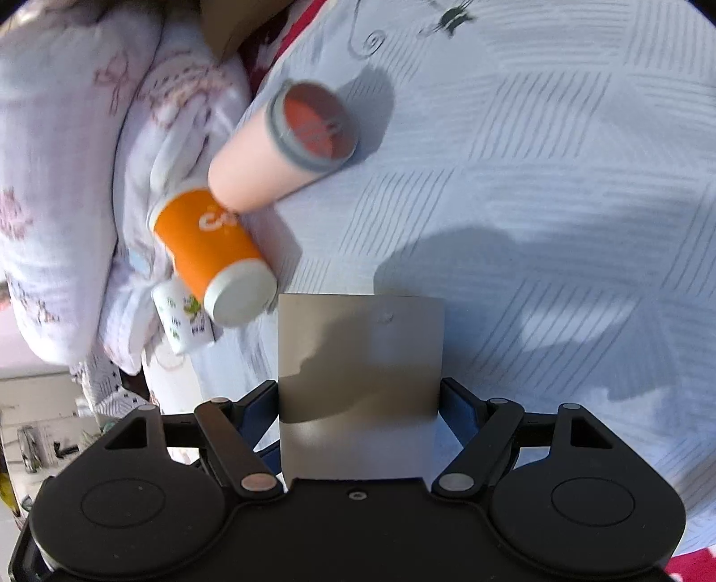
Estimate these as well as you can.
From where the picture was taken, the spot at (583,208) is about 11.1 cm away.
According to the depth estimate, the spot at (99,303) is 43.0 cm from the camera.
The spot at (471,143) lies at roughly 14.1 cm from the camera.
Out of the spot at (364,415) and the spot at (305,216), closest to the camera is the spot at (364,415).
